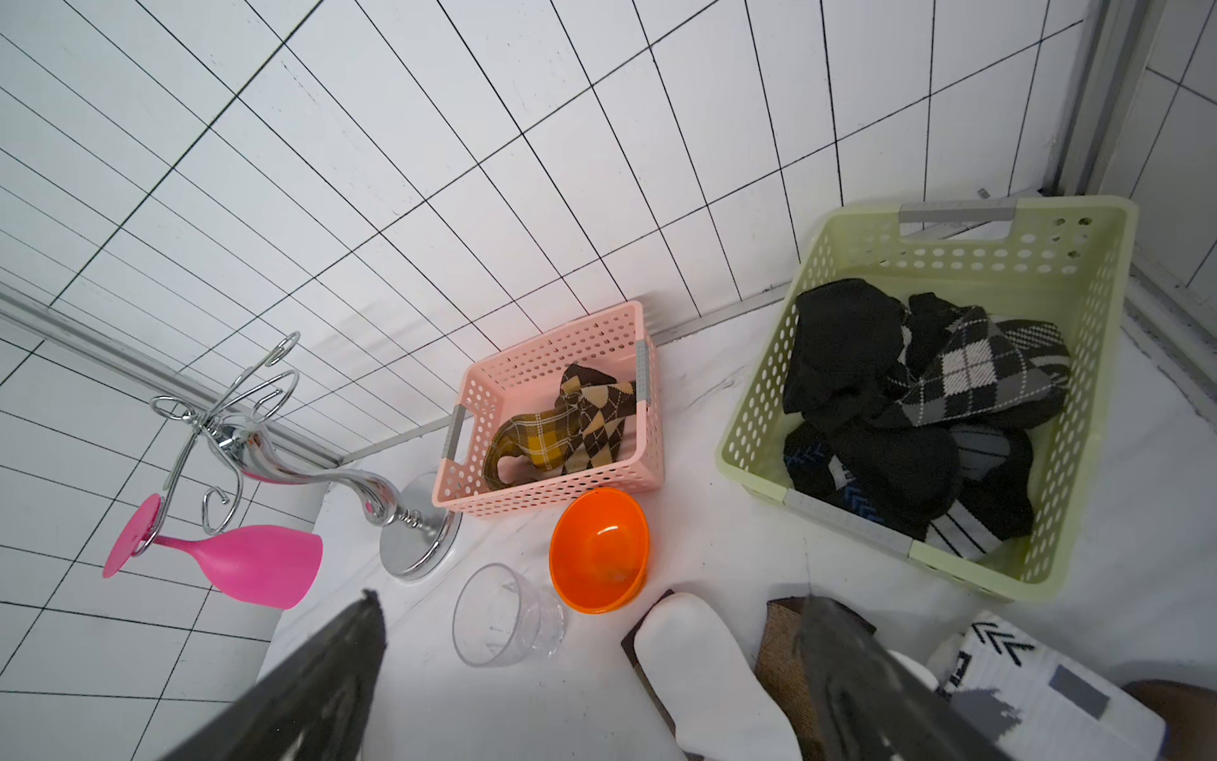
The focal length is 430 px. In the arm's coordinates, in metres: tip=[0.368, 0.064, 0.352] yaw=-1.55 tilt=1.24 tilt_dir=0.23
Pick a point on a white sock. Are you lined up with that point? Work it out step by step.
White sock: at (733, 725)
Spot straight below the gripper: (821, 733)
Gap right in the image: about -0.048 m
Gap up in the image: about 0.002 m
Image right, in the arm's axes = (cos(yaw), sin(yaw)) = (cos(-1.55), sin(-1.55)) = (0.021, -1.000)
Image up, in the arm's axes = (-sin(yaw), cos(yaw)) = (1.000, 0.021)
Move = gap right * image right + gap up * image up = -0.048 * (0.021, -1.000) + 0.002 * (1.000, 0.021) = (0.001, 0.048) m
Target = tip + move = (0.368, 0.064) + (0.001, 0.048) = (0.369, 0.112) m
Length of the move = sqrt(0.001^2 + 0.048^2) = 0.048 m
Lined up (within 0.02 m)? 0.048 >= 0.02, so no
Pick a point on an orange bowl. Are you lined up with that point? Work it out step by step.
Orange bowl: at (602, 534)
Spot straight below the gripper: (821, 733)
Gap right in the image: about -0.166 m
Gap up in the image: about 0.160 m
Image right, in the arm's axes = (cos(yaw), sin(yaw)) = (cos(-1.55), sin(-1.55)) = (0.021, -1.000)
Image up, in the arm's axes = (-sin(yaw), cos(yaw)) = (1.000, 0.021)
Move = gap right * image right + gap up * image up = -0.166 * (0.021, -1.000) + 0.160 * (1.000, 0.021) = (0.157, 0.169) m
Target = tip + move = (0.368, 0.064) + (0.157, 0.169) = (0.525, 0.233) m
Length of the move = sqrt(0.157^2 + 0.169^2) = 0.231 m
Lined up (within 0.02 m)? 0.231 >= 0.02, so no
